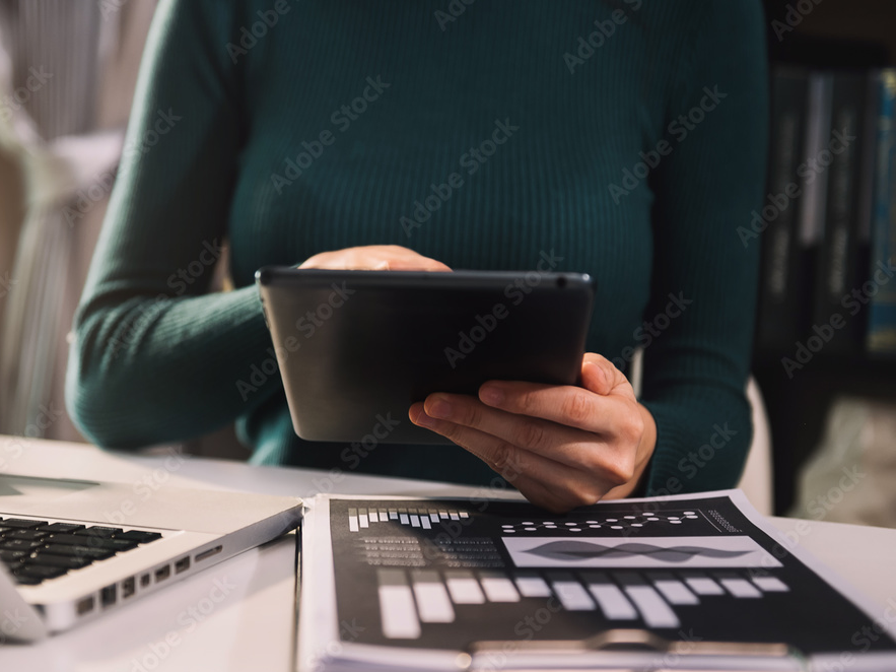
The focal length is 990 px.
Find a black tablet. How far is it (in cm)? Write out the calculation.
Position in the image: (413, 340)
Endpoints: (276, 355), (590, 316)
Span in the image = √((590 - 276)² + (355 - 316)²) = 316 px
Real span ≈ 20.0 cm
Depth = focal length · real span / span in the image = 990 · 20.0 / 316 = 62.7 cm
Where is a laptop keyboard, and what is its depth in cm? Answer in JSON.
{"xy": [51, 545], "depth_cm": 57.6}
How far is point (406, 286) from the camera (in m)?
0.578
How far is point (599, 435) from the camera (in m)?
0.707
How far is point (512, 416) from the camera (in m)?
0.685
